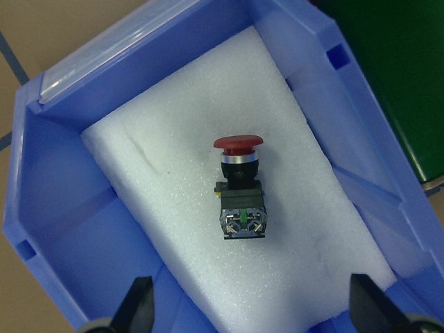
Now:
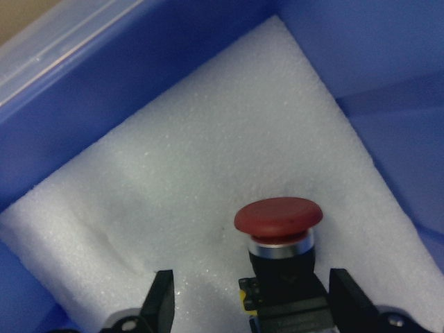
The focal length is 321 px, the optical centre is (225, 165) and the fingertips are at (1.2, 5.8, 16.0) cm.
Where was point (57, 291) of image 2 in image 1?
[112, 178]
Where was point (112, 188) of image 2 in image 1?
[148, 120]
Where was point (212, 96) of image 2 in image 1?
[210, 72]
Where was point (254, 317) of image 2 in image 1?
[219, 196]
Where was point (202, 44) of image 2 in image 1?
[205, 40]
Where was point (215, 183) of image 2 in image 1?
[207, 123]
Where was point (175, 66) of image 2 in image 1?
[189, 53]
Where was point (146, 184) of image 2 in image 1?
[167, 120]
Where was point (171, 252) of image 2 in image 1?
[178, 161]
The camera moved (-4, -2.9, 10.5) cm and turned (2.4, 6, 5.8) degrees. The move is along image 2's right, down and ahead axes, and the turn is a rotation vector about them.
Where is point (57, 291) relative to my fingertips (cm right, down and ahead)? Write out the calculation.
Match in image 1: (112, 178)
Lens distortion: small
Without the rotation = (112, 178) rotated by (-2.4, -6, -5.8) degrees = (75, 206)
Disparity in y = 206 - 291 = -85 px
Pixels from centre = 206 - 165 = 41 px
Depth = (focal length · move down - pixels from centre · move ahead) / disparity = (321 · (-2.9) - 41 · 10.5) / (-85) = (-930.9 - 430.5) / (-85) = -1361.4 / (-85) = 16.0 cm
Right of the camera = (x - centre x) · depth / focal length = (57 - 225) · 16.0 / 321 = -8.4 cm
Down from the camera = (y - centre y) · depth / focal length = (291 - 165) · 16.0 / 321 = 6.3 cm
From the fingertips = (right, down, depth) - fingertips = (-8.4, 6.3, 16.0) - (1.2, 5.8, 16.0) = (-9.6, 0.5, 0.0) cm
Between the fingers? no
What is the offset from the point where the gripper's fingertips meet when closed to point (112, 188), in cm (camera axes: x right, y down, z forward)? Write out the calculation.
Match in image 1: (148, 120)
Lens distortion: small
Without the rotation = (148, 120) rotated by (-2.4, -6, -5.8) degrees = (108, 142)
Disparity in y = 142 - 188 = -46 px
Pixels from centre = 142 - 165 = -23 px
Depth = (focal length · move down - pixels from centre · move ahead) / disparity = (321 · (-2.9) - (-23) · 10.5) / (-46) = (-930.9 - (-241.5)) / (-46) = -689.4 / (-46) = 15.0 cm
Right of the camera = (x - centre x) · depth / focal length = (112 - 225) · 15.0 / 321 = -5.3 cm
Down from the camera = (y - centre y) · depth / focal length = (188 - 165) · 15.0 / 321 = 1.1 cm
From the fingertips = (right, down, depth) - fingertips = (-5.3, 1.1, 15.0) - (1.2, 5.8, 16.0) = (-6.5, -4.7, -1.0) cm
Between the fingers? no
